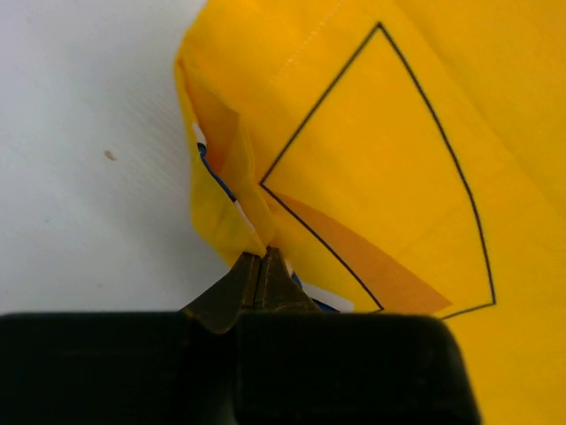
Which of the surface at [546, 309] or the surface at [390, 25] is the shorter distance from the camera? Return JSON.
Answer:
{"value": "surface at [390, 25]"}
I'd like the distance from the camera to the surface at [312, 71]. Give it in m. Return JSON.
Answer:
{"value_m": 0.161}
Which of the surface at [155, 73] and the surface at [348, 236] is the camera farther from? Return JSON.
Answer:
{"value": "surface at [348, 236]"}
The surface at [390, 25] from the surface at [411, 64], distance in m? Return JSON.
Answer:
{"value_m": 0.020}
